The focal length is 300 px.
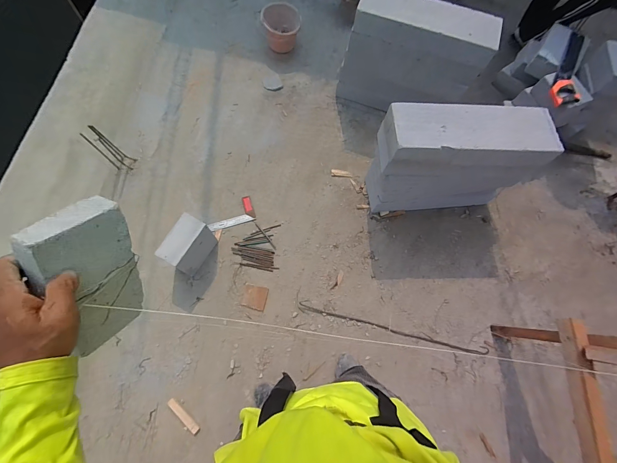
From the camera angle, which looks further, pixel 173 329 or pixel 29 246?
pixel 173 329

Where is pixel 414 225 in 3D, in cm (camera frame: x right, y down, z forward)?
(51.7, -3.0, 148.2)

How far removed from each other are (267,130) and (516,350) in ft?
5.119

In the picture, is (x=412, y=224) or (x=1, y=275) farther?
(x=412, y=224)

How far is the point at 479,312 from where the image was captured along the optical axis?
134.8cm

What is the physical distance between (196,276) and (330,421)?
1.169 meters

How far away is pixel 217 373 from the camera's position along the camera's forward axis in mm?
1234

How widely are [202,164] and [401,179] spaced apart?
3.244 feet

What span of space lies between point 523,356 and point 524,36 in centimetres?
197.9

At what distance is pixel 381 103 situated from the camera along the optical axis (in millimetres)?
1676

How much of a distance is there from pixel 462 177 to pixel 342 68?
2.808 ft

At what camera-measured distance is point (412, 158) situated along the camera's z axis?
1095 mm

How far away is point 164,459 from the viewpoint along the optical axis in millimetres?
1151

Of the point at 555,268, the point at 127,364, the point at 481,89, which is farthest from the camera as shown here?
the point at 481,89

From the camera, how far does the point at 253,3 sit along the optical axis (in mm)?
2061

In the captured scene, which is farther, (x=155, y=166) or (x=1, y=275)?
(x=155, y=166)

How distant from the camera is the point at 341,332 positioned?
131.3 centimetres

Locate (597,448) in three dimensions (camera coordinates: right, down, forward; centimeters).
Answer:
(78.8, 59.1, 82.7)

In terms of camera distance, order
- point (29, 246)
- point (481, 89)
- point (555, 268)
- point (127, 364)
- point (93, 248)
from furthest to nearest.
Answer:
point (481, 89)
point (555, 268)
point (127, 364)
point (93, 248)
point (29, 246)

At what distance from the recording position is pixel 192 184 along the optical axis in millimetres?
1519

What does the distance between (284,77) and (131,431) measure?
189.1 centimetres

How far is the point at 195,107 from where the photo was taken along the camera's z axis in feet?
5.465

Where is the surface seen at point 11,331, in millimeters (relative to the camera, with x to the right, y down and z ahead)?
(-264, 89, 270)
